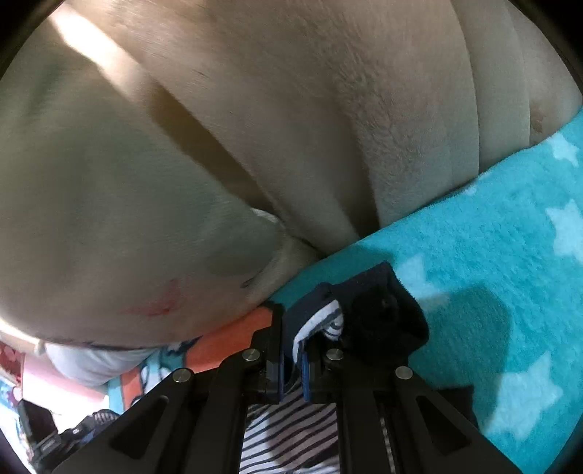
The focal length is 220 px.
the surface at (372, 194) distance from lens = 14.0 centimeters
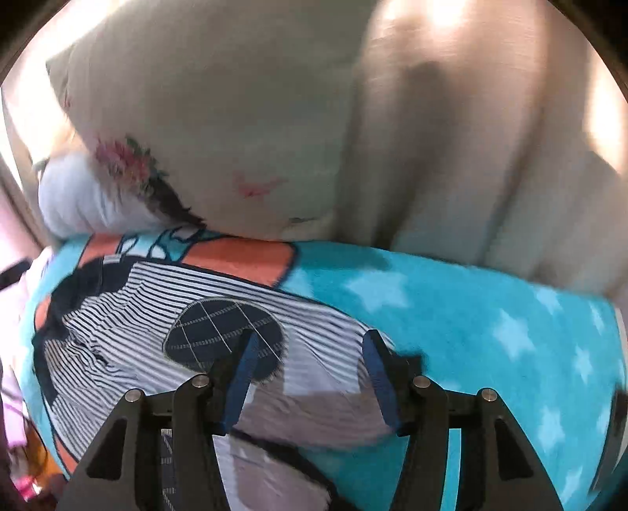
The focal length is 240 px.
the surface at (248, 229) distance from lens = 24.1 centimeters
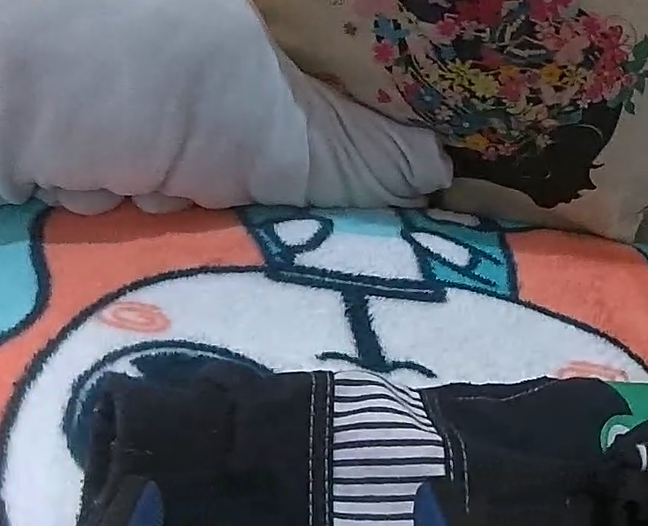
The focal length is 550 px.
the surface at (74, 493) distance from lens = 17.3 centimeters
